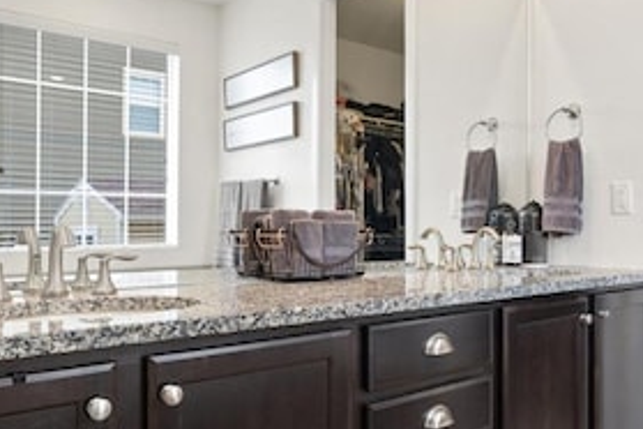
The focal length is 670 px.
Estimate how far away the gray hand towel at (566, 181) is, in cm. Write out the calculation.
Edge pixels: (563, 139), (563, 236)
Physical span ≈ 37.1 cm
Apparent span = 236 − 139 = 97 px
Distance = focal length × physical span / apparent span = 670 × 37.1 / 97 = 256.3 cm
